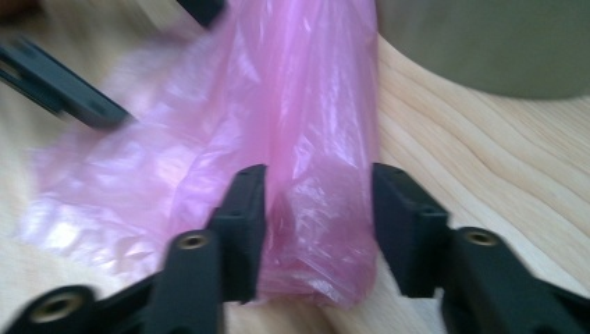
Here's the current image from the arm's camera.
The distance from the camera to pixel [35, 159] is 13 centimeters.
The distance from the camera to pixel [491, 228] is 12 centimeters.
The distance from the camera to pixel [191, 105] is 13 centimeters.
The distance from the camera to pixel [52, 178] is 11 centimeters.
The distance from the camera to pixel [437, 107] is 14 centimeters.
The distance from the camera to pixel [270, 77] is 14 centimeters.
